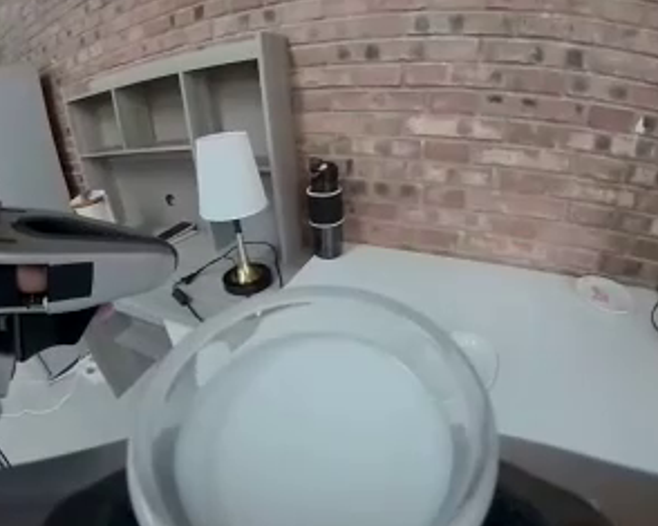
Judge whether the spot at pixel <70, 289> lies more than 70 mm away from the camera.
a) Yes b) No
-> a) Yes
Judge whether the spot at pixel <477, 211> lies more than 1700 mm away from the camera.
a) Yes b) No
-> b) No
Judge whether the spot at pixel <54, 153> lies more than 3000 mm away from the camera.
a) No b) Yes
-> a) No
